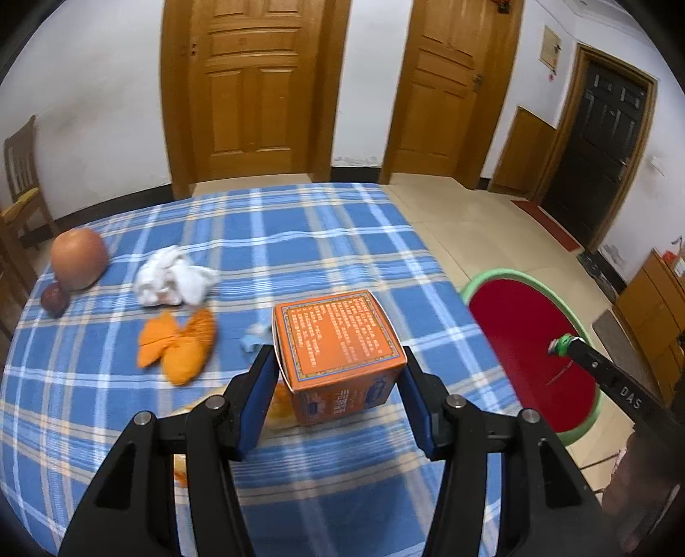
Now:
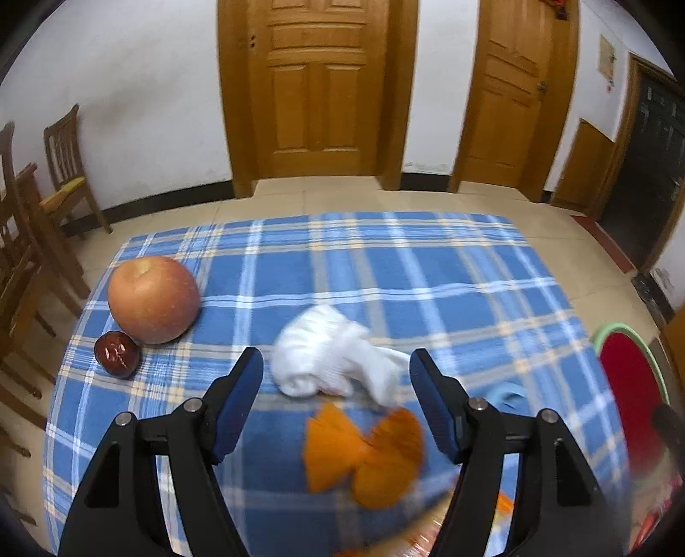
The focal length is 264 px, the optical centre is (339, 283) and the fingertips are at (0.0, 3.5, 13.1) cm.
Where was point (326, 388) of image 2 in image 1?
[164, 299]
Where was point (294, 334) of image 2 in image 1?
[146, 263]
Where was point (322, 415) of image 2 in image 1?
[159, 318]
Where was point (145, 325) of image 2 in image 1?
[72, 273]
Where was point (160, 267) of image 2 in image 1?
[82, 233]
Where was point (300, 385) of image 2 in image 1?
[145, 294]
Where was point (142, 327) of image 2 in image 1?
[70, 275]
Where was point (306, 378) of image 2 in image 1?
[147, 288]
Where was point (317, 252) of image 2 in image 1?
[190, 221]
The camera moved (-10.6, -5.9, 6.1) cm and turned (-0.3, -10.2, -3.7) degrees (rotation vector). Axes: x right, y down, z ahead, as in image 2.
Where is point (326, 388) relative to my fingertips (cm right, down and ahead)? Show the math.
In image 1: (164, 299)
Lens distortion: too large to triangulate
Depth by eye ≈ 14.2 cm
Right of the camera ≈ -0.7 cm
Down from the camera ≈ 6.0 cm
From the fingertips = (right, down, depth) − fingertips = (-0.7, 6.0, 14.2) − (0.0, 3.5, 13.1) = (-0.7, 2.5, 1.1) cm
If I closed now, would that point be between the fingertips? no
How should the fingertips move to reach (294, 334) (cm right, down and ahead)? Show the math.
In image 1: (146, 263)
Lens distortion: too large to triangulate
Depth by eye ≈ 15.3 cm
Right of the camera = (x − centre x) × depth / focal length = (294 − 339) × 15.3 / 264 = -2.6 cm
Down from the camera = (y − centre y) × depth / focal length = (334 − 283) × 15.3 / 264 = 3.0 cm
From the fingertips = (right, down, depth) − fingertips = (-2.6, 3.0, 15.3) − (0.0, 3.5, 13.1) = (-2.6, -0.5, 2.2) cm
If I closed now, would that point be between the fingertips? no
